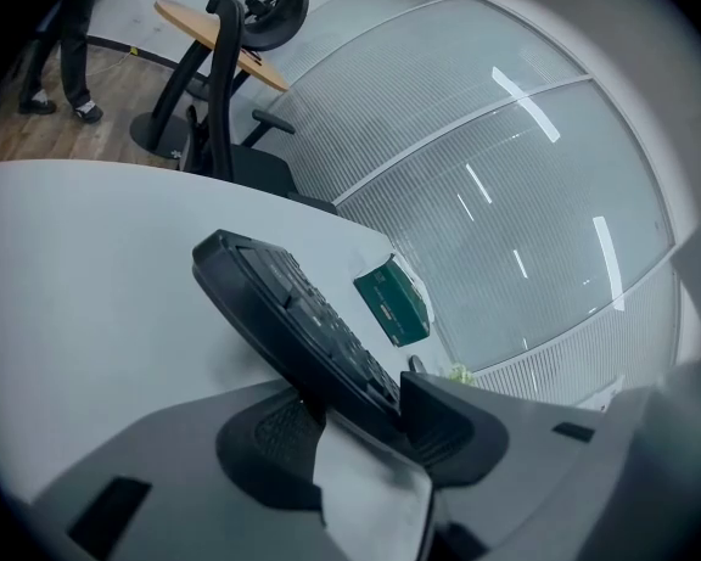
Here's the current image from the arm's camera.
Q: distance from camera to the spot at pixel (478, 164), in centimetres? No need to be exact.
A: 60 cm.
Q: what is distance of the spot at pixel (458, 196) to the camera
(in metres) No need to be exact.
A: 0.66 m.
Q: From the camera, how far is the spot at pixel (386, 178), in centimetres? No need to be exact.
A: 77 cm.
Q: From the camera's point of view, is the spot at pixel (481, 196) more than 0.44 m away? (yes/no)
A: Yes.
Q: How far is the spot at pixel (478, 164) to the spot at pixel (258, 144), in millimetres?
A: 1360 mm.
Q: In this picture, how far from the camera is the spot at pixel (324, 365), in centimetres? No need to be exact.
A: 7 cm.
